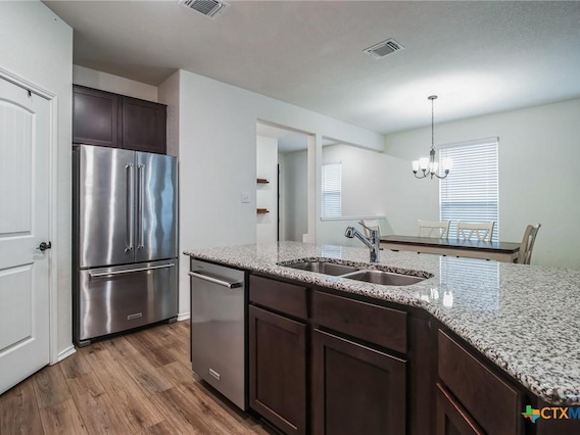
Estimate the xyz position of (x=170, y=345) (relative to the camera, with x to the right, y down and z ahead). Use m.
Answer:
(-1.06, 1.13, 2.74)

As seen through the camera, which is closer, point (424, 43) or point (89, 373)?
point (89, 373)

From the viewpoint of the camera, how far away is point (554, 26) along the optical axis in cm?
267

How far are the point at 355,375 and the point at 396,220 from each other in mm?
5523

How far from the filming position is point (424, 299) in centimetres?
105

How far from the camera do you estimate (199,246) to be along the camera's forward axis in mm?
3535

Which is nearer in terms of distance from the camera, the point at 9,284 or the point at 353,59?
the point at 9,284

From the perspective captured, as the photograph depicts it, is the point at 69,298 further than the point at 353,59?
No

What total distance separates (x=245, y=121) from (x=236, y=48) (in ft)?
3.54

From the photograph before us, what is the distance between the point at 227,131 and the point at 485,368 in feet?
11.7

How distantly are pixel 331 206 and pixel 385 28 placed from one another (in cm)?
518

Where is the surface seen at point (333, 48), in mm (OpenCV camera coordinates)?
(415, -1628, 3021)

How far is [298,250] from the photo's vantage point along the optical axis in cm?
221

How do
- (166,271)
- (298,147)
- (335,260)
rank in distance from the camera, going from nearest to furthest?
(335,260) < (166,271) < (298,147)

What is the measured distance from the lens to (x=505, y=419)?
680 millimetres

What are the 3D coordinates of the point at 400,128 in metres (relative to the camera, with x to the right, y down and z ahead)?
(2.12, -1.71, 6.04)

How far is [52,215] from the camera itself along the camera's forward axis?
2.36 metres

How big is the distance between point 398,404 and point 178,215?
284 centimetres

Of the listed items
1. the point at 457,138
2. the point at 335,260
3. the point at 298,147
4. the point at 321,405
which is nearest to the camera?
the point at 321,405

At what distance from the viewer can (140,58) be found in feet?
10.3

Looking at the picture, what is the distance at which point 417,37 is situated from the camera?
284 centimetres

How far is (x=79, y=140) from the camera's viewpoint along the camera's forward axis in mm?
2918

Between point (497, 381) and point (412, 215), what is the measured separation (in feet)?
18.9
